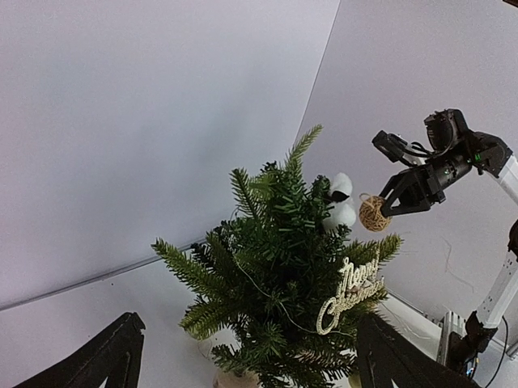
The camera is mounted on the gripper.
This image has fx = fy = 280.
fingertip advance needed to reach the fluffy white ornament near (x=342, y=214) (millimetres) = 149
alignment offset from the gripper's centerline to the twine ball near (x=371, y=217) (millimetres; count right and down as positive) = [180, 118]
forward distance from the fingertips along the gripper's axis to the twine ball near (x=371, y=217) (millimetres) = 274
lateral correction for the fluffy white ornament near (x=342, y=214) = right
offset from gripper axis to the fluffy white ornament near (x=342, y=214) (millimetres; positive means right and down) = [83, 38]
